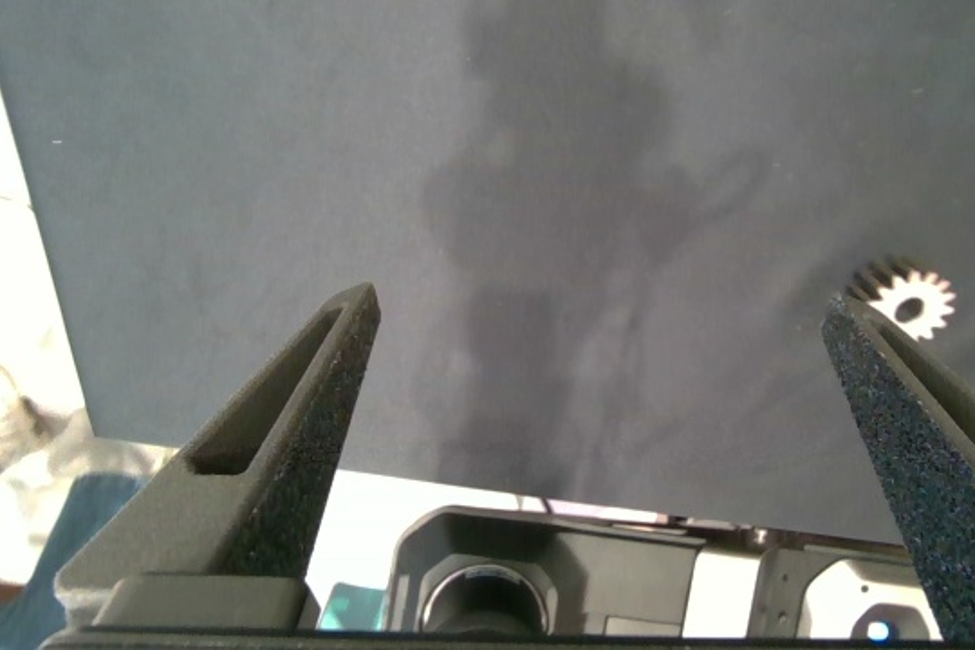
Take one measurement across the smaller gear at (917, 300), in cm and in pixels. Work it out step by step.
Physical size ≈ 4.5 cm
Edge pixels: (868, 266), (945, 320)
Apparent size = √((945 − 868)² + (320 − 266)²) = 94 px
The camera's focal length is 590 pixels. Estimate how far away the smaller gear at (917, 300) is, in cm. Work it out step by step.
Distance from the camera = focal length × physical size ÷ apparent size = 590 × 4.5 ÷ 94 = 28.2 cm
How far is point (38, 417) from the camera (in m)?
1.152
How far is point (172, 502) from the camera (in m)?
0.070
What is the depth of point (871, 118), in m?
0.273
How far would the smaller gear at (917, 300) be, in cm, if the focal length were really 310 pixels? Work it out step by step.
Distance from the camera = focal length × physical size ÷ apparent size = 310 × 4.5 ÷ 94 = 14.8 cm
